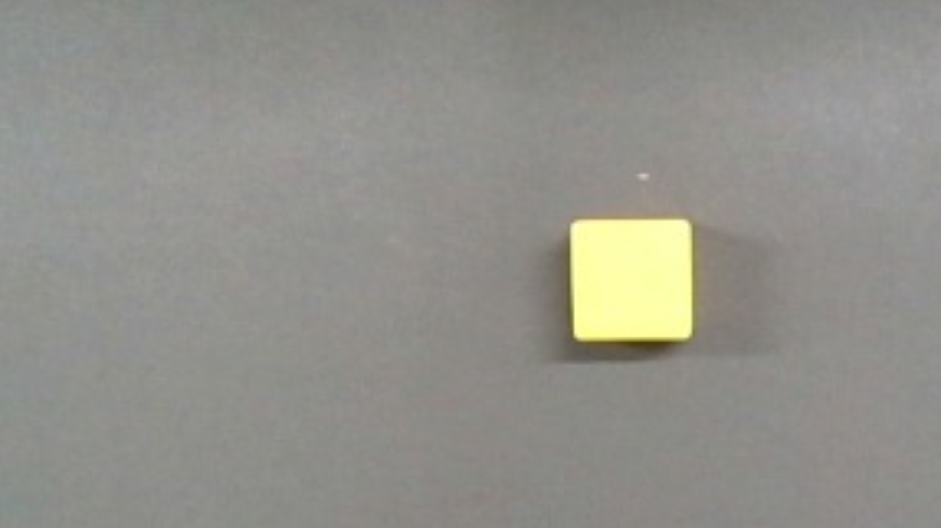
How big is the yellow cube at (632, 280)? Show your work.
Real size ~ 5.1 cm
Edges: (632, 221), (632, 342)
Size in the image = 342 - 221 = 121 px
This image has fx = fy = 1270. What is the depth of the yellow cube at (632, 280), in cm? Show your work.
Distance from the camera = focal length * real size / size in the image = 1270 * 5.1 / 121 = 53.5 cm
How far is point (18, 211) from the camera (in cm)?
59.5
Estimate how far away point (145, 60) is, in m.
0.58
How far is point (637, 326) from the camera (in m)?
0.54
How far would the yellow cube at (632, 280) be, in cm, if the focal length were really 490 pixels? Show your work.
Distance from the camera = focal length * real size / size in the image = 490 * 5.1 / 121 = 20.7 cm
